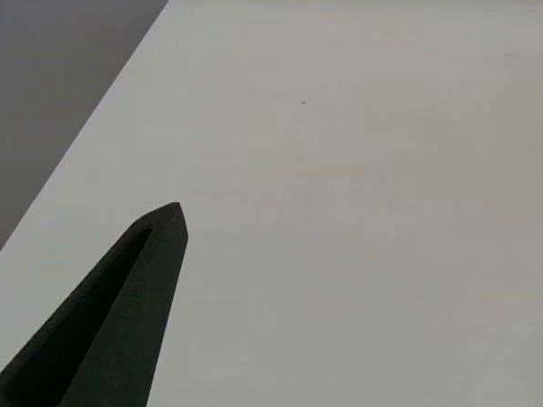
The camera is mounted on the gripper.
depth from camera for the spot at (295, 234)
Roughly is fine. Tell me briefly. Looking through the camera, the spot at (295, 234) is about 40 cm away.
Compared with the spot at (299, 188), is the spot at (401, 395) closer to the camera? yes
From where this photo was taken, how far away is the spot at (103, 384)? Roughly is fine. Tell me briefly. Seen from the camera, the spot at (103, 384) lies at a depth of 8 cm.
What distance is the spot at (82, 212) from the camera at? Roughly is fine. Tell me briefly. The spot at (82, 212) has a depth from the camera of 44 cm.
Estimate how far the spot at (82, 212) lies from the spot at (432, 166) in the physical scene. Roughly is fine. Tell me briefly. The distance of the spot at (432, 166) from the spot at (82, 212) is about 25 cm.
